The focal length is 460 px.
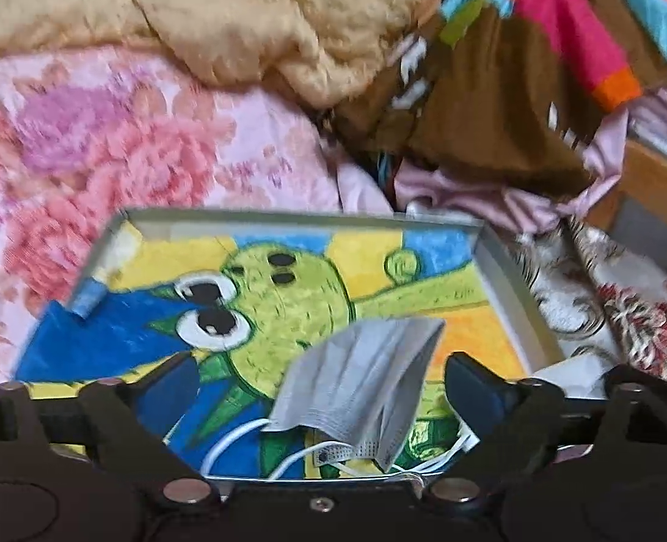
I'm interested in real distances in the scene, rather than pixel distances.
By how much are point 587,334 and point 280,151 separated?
0.377 metres

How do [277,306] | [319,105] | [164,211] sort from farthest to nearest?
[319,105]
[164,211]
[277,306]

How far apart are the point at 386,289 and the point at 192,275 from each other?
0.535 ft

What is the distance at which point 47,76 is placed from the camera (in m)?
0.417

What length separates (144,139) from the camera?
443 millimetres

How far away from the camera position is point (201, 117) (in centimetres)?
48.4

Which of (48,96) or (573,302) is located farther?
(48,96)

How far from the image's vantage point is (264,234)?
409 mm

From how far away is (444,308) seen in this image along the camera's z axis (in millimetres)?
373

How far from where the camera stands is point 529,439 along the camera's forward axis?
76 millimetres

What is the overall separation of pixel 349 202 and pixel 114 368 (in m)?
0.298

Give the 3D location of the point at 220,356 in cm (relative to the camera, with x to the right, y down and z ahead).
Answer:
(-7.9, 6.0, 30.9)

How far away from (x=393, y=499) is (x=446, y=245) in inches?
14.84

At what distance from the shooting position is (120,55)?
46.7cm

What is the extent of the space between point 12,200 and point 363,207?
0.361m

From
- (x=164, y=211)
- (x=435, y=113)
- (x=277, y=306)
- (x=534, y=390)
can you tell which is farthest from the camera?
(x=435, y=113)

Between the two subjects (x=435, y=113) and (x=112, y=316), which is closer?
(x=112, y=316)

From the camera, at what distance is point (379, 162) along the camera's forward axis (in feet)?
1.699

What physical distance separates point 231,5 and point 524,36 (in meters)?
0.344

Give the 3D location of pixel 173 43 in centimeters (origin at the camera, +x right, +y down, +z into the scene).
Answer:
(-18.7, -26.5, 46.4)

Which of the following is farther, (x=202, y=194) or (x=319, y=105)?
(x=319, y=105)

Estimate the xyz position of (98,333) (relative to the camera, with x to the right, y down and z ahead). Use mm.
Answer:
(-167, 46, 294)

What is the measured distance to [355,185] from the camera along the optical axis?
0.503 meters
